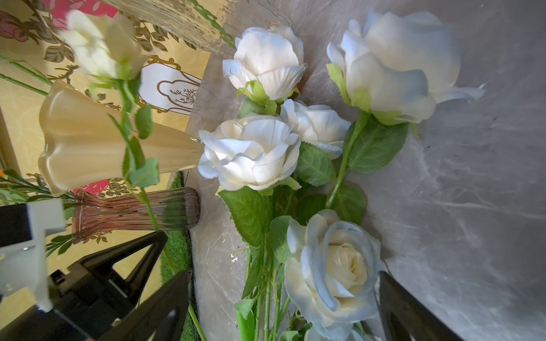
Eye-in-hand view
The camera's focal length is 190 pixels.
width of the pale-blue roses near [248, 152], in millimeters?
75
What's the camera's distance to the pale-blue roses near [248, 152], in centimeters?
14.4
